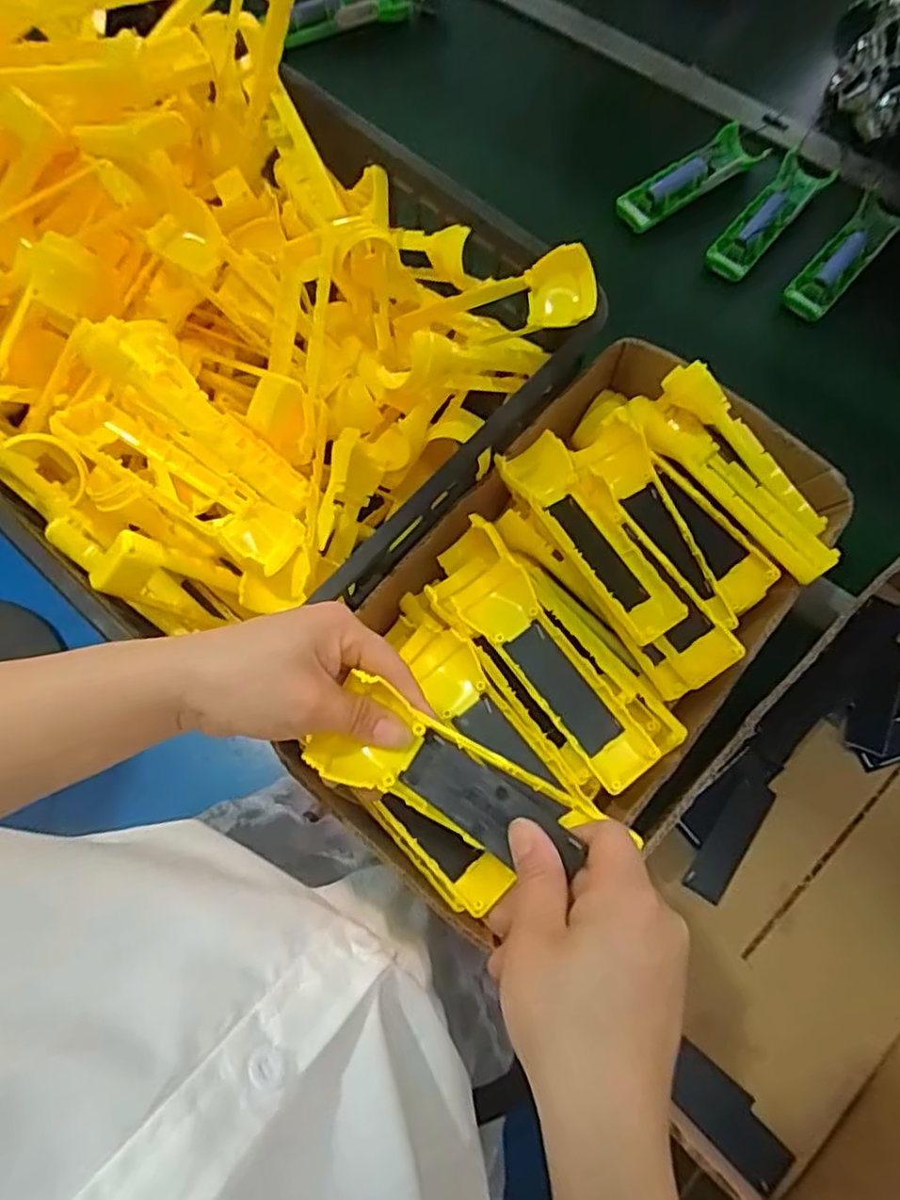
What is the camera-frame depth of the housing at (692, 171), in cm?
69.6
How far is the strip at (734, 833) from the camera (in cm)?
49.8
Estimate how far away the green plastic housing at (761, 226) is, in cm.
69.6
